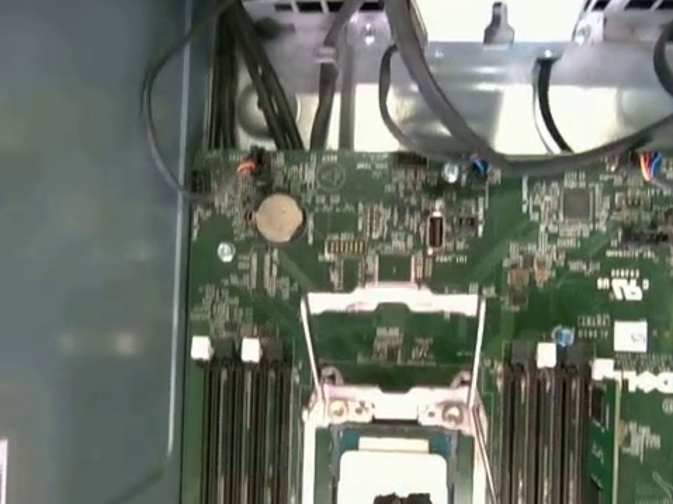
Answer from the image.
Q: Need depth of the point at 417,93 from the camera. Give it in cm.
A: Its depth is about 25.1 cm.
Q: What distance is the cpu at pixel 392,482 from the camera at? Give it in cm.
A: Estimated at 21.5 cm.
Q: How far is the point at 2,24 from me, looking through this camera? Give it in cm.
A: It's 13.4 cm away.
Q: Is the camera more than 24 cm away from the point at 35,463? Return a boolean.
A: false
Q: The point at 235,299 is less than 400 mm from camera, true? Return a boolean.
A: true
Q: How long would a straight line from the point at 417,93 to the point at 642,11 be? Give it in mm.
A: approx 100 mm
